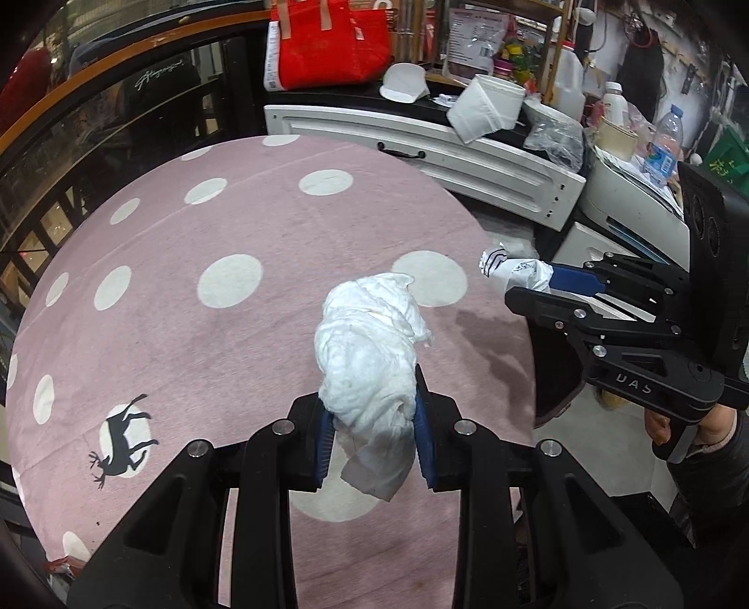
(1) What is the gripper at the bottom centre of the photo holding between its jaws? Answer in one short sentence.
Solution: It is holding a crumpled white wad that looks like tissue or cloth.
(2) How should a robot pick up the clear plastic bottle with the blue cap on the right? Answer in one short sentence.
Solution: Grip it gently around its sides and keep it upright so the thin plastic isn't crushed.
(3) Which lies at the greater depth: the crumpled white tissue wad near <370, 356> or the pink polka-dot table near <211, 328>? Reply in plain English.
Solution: The pink polka-dot table is farther.
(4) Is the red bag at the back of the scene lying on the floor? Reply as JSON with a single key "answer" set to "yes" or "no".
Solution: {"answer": "no"}
